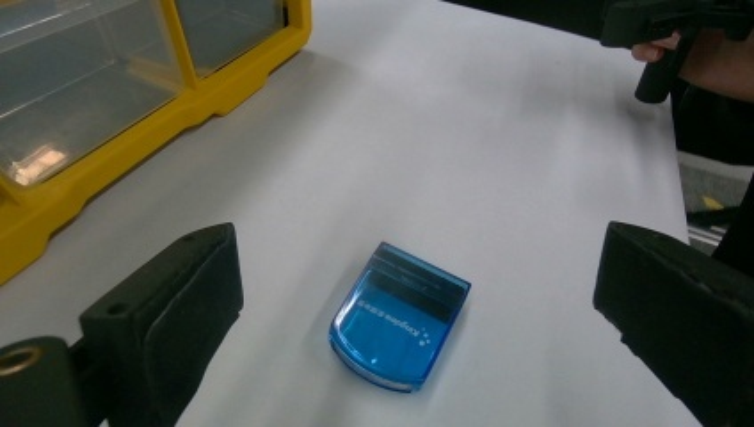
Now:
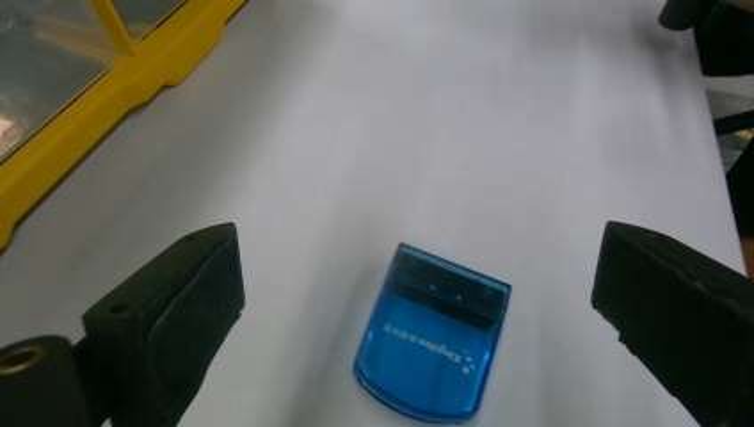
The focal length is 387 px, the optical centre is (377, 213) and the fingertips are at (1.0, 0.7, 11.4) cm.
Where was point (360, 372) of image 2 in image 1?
[333, 336]
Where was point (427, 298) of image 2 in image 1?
[398, 285]
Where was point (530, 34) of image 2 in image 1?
[523, 99]
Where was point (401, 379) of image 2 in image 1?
[366, 344]
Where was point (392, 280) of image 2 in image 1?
[370, 268]
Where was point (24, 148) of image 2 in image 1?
[98, 150]
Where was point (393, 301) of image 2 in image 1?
[369, 284]
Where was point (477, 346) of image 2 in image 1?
[434, 326]
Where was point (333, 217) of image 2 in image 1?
[332, 222]
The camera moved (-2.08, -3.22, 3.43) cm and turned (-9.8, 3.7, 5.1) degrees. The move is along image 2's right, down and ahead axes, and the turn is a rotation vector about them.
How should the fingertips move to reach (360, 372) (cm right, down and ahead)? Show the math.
Same point in image 1: (333, 336)
Lens distortion: small
With the camera's turn undone = (333, 336) rotated by (9.8, -3.7, -5.1) degrees = (318, 271)
Disparity in y = 271 - 372 = -101 px
Pixels from centre = 271 - 213 = 58 px
Depth = (focal length * move down - pixels from centre * move ahead) / disparity = (387 * (-3.22) - 58 * 3.43) / (-101) = (-1246.14 - 198.94) / (-101) = -1445.08 / (-101) = 14.3 cm
Right of the camera = (x - centre x) * depth / focal length = (360 - 377) * 14.3 / 387 = -0.6 cm
Down from the camera = (y - centre y) * depth / focal length = (372 - 213) * 14.3 / 387 = 5.9 cm
Offset = (right, down, depth) - fingertips = (-0.6, 5.9, 14.3) - (1.0, 0.7, 11.4) = (-1.6, 5.2, 2.9) cm
If I closed now, would that point be between the fingertips? no
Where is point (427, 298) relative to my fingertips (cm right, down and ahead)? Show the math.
Same point in image 1: (398, 285)
Lens distortion: small
With the camera's turn undone = (398, 285) rotated by (9.8, -3.7, -5.1) degrees = (376, 217)
Disparity in y = 217 - 298 = -81 px
Pixels from centre = 217 - 213 = 4 px
Depth = (focal length * move down - pixels from centre * move ahead) / disparity = (387 * (-3.22) - 4 * 3.43) / (-81) = (-1246.14 - 13.72) / (-81) = -1259.86 / (-81) = 15.6 cm
Right of the camera = (x - centre x) * depth / focal length = (427 - 377) * 15.6 / 387 = 2.0 cm
Down from the camera = (y - centre y) * depth / focal length = (298 - 213) * 15.6 / 387 = 3.4 cm
Offset = (right, down, depth) - fingertips = (2.0, 3.4, 15.6) - (1.0, 0.7, 11.4) = (1.0, 2.7, 4.2) cm
If I closed now, would that point be between the fingertips? no
